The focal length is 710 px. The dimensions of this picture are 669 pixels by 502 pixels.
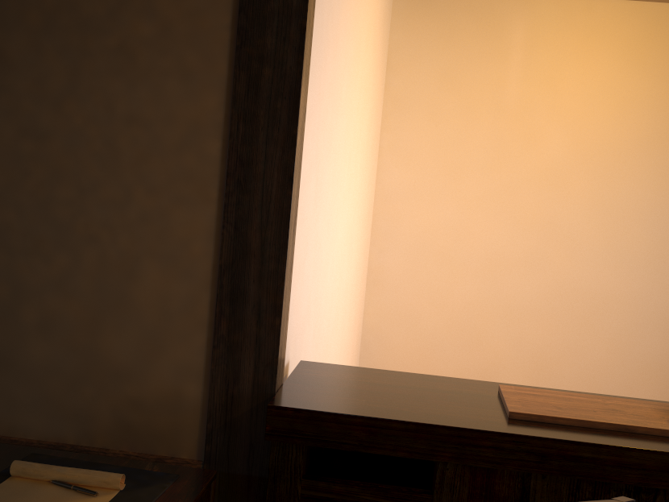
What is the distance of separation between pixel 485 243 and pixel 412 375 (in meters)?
3.25

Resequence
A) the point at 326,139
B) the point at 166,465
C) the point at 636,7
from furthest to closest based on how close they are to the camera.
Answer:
the point at 636,7, the point at 326,139, the point at 166,465

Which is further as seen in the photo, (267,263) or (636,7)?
(636,7)

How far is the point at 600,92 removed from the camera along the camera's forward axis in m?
5.13

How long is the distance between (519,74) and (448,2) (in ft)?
2.46

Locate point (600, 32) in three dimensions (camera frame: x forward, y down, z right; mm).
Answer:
(5097, -1589, 1938)

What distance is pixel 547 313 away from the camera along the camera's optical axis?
5.31 m

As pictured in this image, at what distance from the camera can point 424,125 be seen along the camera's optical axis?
5313 mm

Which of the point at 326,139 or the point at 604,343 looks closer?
the point at 326,139

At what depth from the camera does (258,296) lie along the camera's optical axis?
1.93 metres

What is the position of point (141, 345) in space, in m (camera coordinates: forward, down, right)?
(1.99, 0.26, -0.53)

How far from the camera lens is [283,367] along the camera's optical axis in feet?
6.64

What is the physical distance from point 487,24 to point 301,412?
13.6 feet

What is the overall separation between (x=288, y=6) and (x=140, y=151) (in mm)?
553

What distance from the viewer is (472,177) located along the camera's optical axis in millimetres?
5302

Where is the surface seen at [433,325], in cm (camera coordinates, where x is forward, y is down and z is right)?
(543, 57, 75)

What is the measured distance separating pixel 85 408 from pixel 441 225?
12.2 ft

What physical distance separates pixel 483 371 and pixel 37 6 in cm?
426

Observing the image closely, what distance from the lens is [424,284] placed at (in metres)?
5.41

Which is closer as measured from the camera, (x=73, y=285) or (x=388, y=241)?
(x=73, y=285)

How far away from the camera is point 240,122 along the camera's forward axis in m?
1.89

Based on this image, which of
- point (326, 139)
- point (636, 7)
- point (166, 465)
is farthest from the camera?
point (636, 7)

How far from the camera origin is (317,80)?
2.32m
